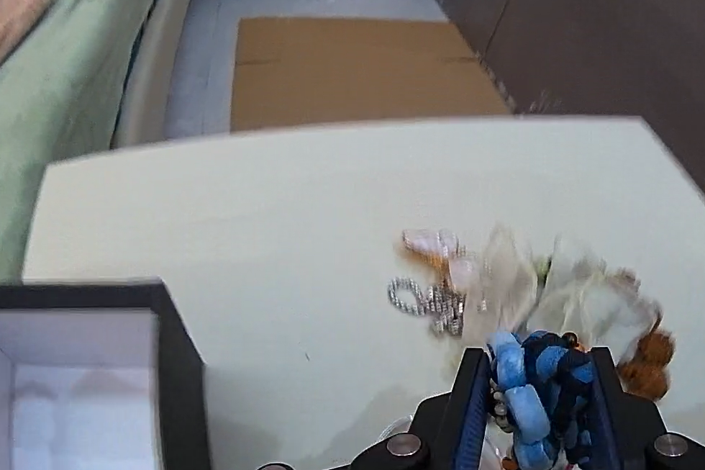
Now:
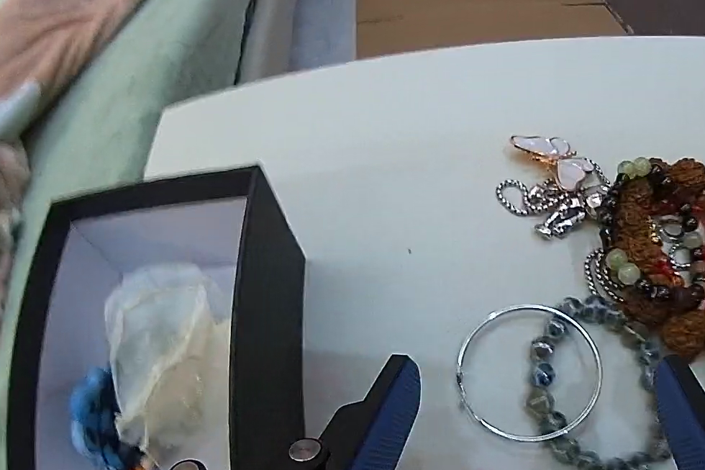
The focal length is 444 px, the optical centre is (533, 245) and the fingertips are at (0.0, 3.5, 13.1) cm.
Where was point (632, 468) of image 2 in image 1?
out of view
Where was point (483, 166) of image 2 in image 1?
[373, 263]
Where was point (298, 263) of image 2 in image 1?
[198, 370]
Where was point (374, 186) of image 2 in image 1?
[267, 281]
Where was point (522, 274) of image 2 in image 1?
[420, 376]
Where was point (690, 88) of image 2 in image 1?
[577, 176]
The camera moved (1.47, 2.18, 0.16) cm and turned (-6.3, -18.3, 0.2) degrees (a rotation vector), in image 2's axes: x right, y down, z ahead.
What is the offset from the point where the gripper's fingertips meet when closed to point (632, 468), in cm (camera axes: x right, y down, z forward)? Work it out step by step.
In image 1: out of view, so can't triangulate
Depth ~ 13.7 cm
Right of the camera ~ 3.4 cm
Down from the camera ~ 7.7 cm
From the fingertips = (right, down, depth) - fingertips = (3.4, 7.7, 13.7) - (0.0, 3.5, 13.1) = (3.4, 4.2, 0.6) cm
Is that point where the fingertips would close? no
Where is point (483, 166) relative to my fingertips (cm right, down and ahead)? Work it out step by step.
In image 1: (373, 263)
Lens distortion: small
Corrected for the turn = (373, 263) rotated by (6.3, 18.3, -0.2) degrees = (521, 214)
Shift in y = 214 - 166 = 48 px
Pixels from centre = 214 - 245 = -31 px
Depth = (focal length * move down - pixels from centre * move ahead) / shift = (444 * 2.18 - (-31) * 0.16) / 48 = (967.92 - (-4.96)) / 48 = 972.88 / 48 = 20.3 cm
Right of the camera = (x - centre x) * depth / focal length = (483 - 533) * 20.3 / 444 = -2.3 cm
Down from the camera = (y - centre y) * depth / focal length = (166 - 245) * 20.3 / 444 = -3.6 cm
From the fingertips = (right, down, depth) - fingertips = (-2.3, -3.6, 20.3) - (0.0, 3.5, 13.1) = (-2.3, -7.1, 7.2) cm
Is that point where the fingertips would close? no
